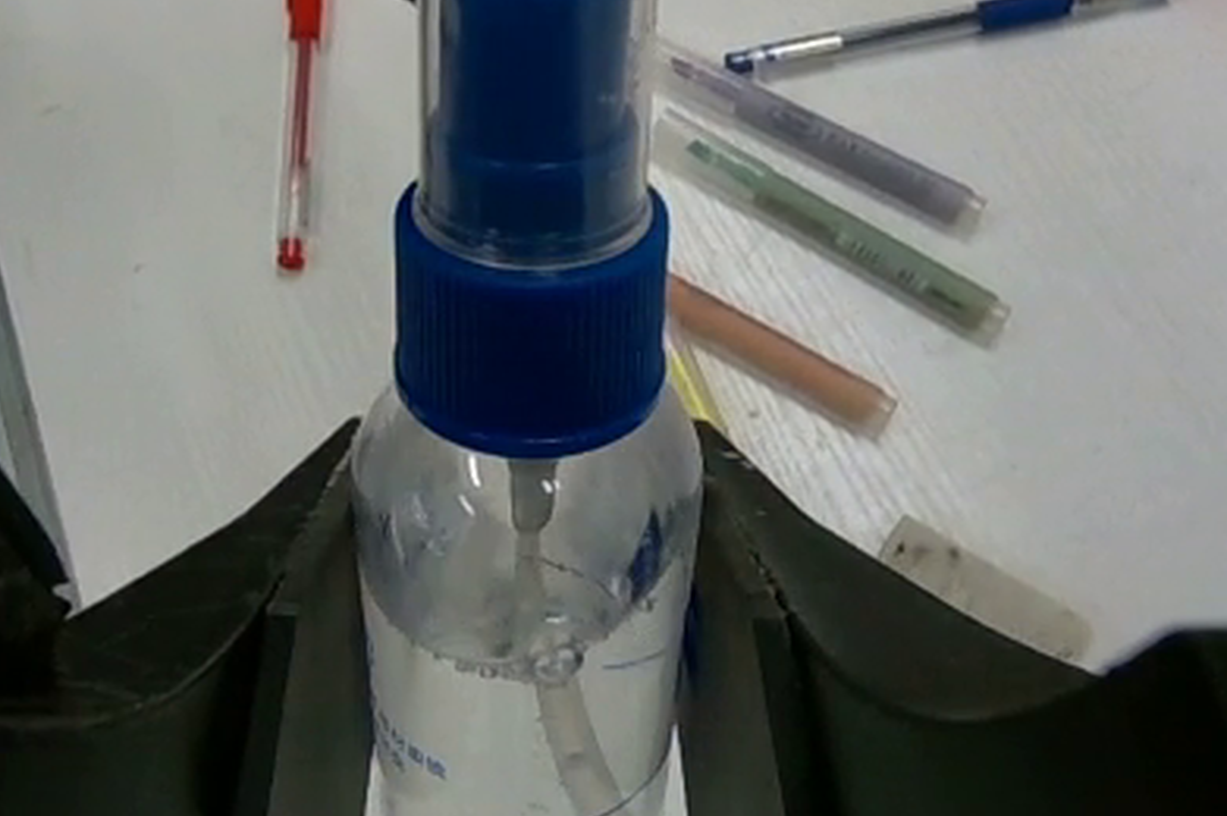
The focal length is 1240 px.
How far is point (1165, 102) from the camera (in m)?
0.383
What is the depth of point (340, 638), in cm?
10.8
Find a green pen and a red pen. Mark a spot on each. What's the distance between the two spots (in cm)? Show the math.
Green pen: at (732, 174), depth: about 37.8 cm
Red pen: at (299, 136), depth: about 39.9 cm
Difference in the image plane: about 13.7 cm
Depth difference = 39.9 - 37.8 = 2.1 cm
Straight-line distance = sqrt(difference in the image plane^2 + depth difference^2) = sqrt(13.7^2 + 2.1^2) = 13.9 cm
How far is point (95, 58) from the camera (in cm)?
42.2
